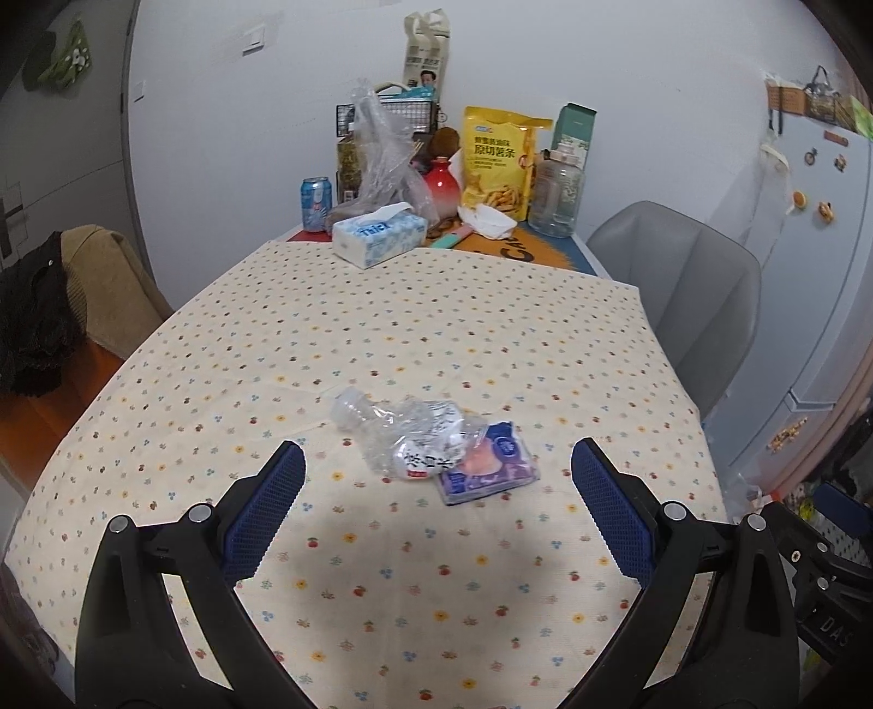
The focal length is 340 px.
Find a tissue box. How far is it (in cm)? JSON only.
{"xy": [368, 240], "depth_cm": 47.3}
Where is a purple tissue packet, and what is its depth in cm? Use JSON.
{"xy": [498, 463], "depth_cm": 22.9}
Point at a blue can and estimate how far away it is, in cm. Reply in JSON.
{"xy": [316, 195], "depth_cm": 59.1}
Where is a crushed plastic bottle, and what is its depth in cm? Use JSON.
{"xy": [413, 439], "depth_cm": 21.7}
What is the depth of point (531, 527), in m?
0.208
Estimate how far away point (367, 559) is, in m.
0.182
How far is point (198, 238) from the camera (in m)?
1.130
